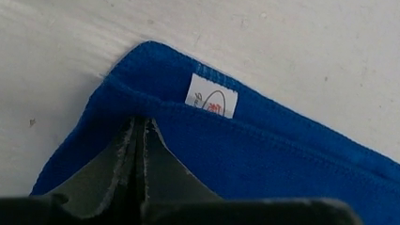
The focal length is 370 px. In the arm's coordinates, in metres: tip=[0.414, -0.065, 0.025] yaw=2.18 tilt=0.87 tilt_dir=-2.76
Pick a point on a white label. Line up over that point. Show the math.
White label: pixel (212, 98)
Spot straight below the gripper: (135, 118)
Offset right in the picture ≈ 0.035 m
Offset up in the picture ≈ 0.008 m
Picture right, in the arm's axes = (cos(yaw), sin(yaw)) = (cos(2.18), sin(2.18)) = (-0.572, 0.820)
Picture up, in the arm's axes = (-sin(yaw), cos(yaw)) = (-0.820, -0.572)
Move = offset right * picture right + offset up * picture up = 0.035 * (-0.572, 0.820) + 0.008 * (-0.820, -0.572) = (-0.027, 0.024) m
Target = tip + move = (0.414, -0.065) + (-0.027, 0.024) = (0.387, -0.041) m
Length of the move = sqrt((-0.027)^2 + 0.024^2) = 0.036 m
Already lined up (within 0.02 m)? 0.036 >= 0.02, so no
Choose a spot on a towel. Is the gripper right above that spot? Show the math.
Towel: pixel (278, 145)
Spot straight below the gripper: (135, 118)
Offset right in the picture ≈ 0.069 m
Offset up in the picture ≈ -0.015 m
Picture right, in the arm's axes = (cos(yaw), sin(yaw)) = (cos(2.18), sin(2.18)) = (-0.572, 0.820)
Picture up, in the arm's axes = (-sin(yaw), cos(yaw)) = (-0.820, -0.572)
Move = offset right * picture right + offset up * picture up = 0.069 * (-0.572, 0.820) + (-0.015) * (-0.820, -0.572) = (-0.027, 0.065) m
Target = tip + move = (0.414, -0.065) + (-0.027, 0.065) = (0.387, 0.000) m
Length of the move = sqrt((-0.027)^2 + 0.065^2) = 0.070 m
Lined up (within 0.02 m)? 0.070 >= 0.02, so no
